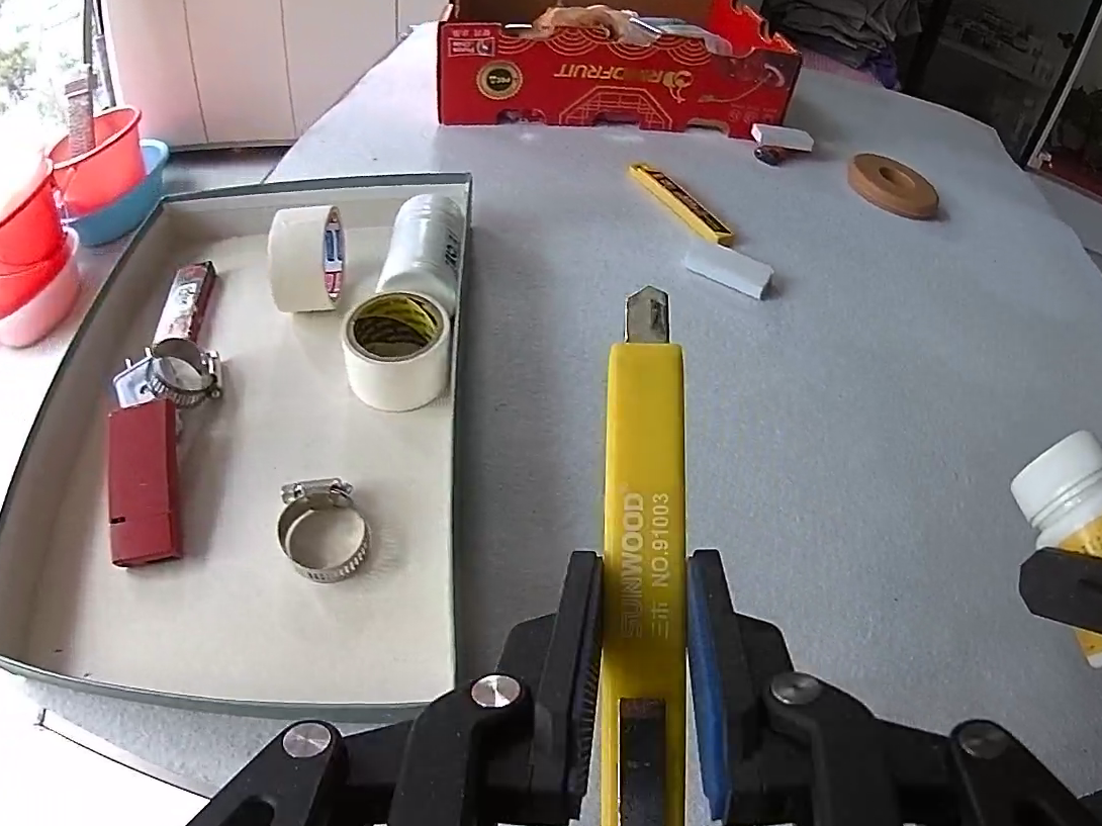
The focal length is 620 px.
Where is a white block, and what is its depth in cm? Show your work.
Location: (730, 272)
Edge pixels: (687, 250), (772, 287)
Span in pixels = √((772 - 687)² + (287 - 250)²) = 93 px
True span ≈ 5.4 cm
Distance from the camera = focal length · true span / span in pixels = 620 · 5.4 / 93 = 36.0 cm
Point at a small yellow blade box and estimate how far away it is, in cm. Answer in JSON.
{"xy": [682, 201], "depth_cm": 39.5}
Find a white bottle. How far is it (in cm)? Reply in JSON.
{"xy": [425, 247], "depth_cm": 27.1}
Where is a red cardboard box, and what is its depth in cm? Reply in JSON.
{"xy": [617, 60], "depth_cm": 42.1}
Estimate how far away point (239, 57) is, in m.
1.05
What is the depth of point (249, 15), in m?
0.97
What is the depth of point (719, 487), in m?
0.27
